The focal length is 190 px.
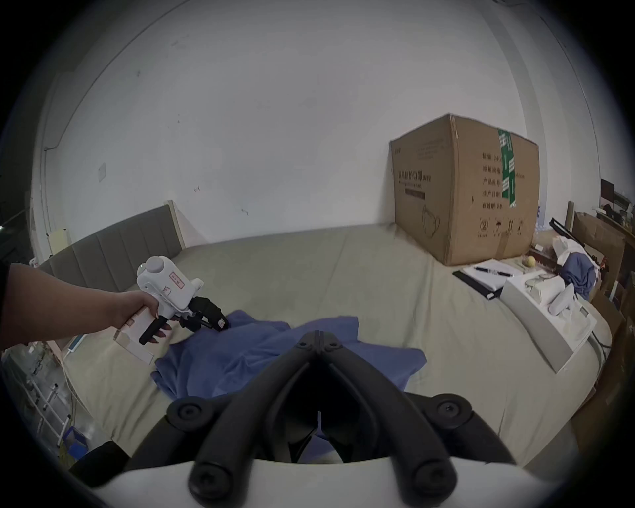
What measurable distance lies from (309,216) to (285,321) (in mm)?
805

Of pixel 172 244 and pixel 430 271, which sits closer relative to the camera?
pixel 430 271

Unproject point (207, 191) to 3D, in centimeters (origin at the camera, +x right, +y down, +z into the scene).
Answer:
(-72.9, -41.6, 106.9)

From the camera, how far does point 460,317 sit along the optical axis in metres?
0.327

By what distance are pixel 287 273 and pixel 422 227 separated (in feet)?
1.903

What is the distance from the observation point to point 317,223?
1132 millimetres

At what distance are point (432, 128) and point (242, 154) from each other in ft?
3.278

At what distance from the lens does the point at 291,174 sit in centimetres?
102.2

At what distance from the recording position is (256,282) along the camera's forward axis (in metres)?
0.589

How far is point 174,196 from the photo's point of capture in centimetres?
107.8

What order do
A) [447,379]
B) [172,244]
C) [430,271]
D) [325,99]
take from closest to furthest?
[447,379] < [430,271] < [325,99] < [172,244]

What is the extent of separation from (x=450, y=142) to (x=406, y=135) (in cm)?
35.9

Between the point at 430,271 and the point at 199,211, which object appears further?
the point at 199,211

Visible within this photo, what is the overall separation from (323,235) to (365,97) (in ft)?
2.827

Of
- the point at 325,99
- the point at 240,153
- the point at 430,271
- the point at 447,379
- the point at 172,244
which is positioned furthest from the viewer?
the point at 172,244

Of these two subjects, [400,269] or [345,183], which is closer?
[400,269]

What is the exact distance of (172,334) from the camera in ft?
1.221

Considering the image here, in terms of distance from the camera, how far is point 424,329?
1.064ft

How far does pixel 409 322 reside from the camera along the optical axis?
35.2 centimetres

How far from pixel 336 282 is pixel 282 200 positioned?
725 mm

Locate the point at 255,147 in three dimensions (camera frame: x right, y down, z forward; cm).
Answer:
(-36.7, -63.3, 96.1)

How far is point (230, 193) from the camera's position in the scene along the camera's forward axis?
42.26 inches

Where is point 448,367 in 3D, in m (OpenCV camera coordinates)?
(0.226, 0.194, 0.232)
